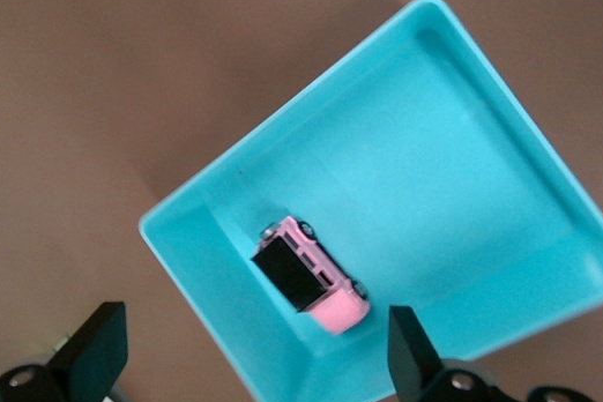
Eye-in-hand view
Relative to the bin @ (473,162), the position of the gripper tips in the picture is lower.
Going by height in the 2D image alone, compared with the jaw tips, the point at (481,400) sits lower.
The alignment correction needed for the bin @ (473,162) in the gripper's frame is 18 cm to the right and 2 cm up.
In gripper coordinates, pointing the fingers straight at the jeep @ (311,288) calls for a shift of 3 cm to the right and 9 cm down.
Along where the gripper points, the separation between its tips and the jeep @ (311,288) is 24 cm.
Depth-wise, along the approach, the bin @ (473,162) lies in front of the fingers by 24 cm.
